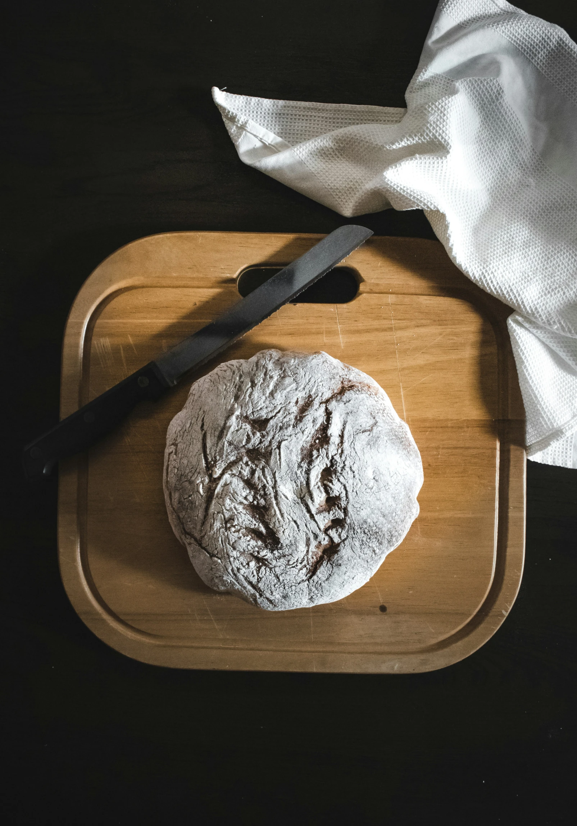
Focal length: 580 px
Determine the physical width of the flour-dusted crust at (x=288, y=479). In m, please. Maybe 0.175m.
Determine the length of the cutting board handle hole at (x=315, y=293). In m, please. Looks like 0.098m.
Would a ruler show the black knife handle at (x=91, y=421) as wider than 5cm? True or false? False
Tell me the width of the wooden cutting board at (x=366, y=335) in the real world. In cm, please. Around 34.7cm, I'd say.
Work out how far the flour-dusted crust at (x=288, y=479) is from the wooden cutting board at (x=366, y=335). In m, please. They're about 0.148m apart.
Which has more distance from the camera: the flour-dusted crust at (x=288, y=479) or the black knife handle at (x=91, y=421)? The black knife handle is more distant.
